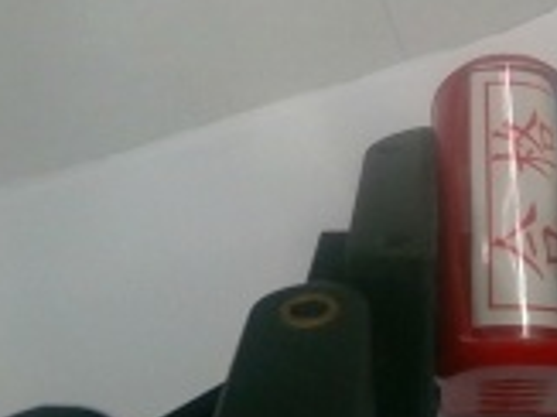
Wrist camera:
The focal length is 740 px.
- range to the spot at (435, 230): 0.08 m
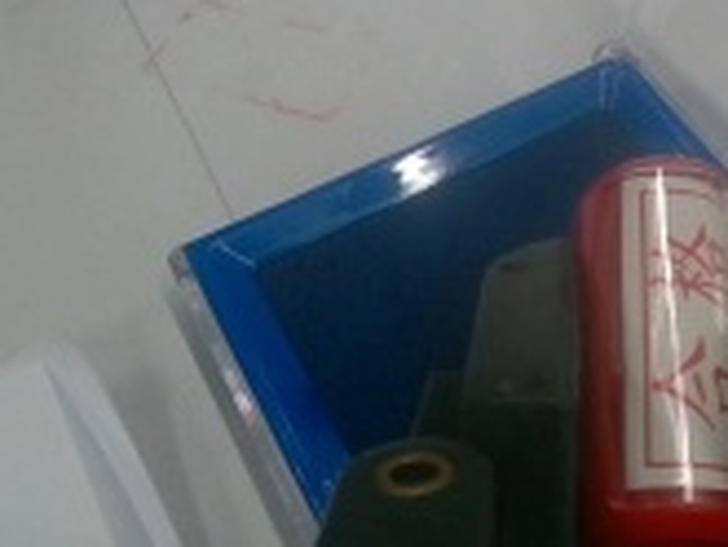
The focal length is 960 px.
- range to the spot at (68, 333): 0.17 m
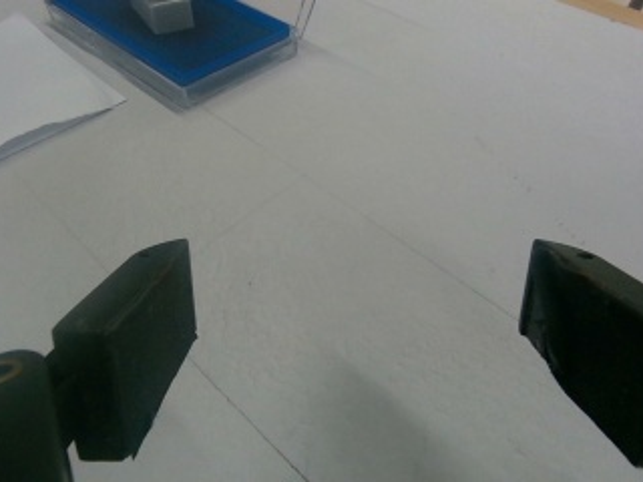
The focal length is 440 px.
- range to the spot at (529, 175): 0.22 m
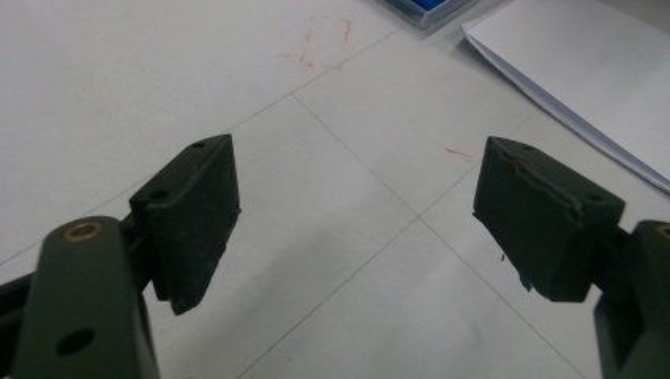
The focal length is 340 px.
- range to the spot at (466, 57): 0.20 m
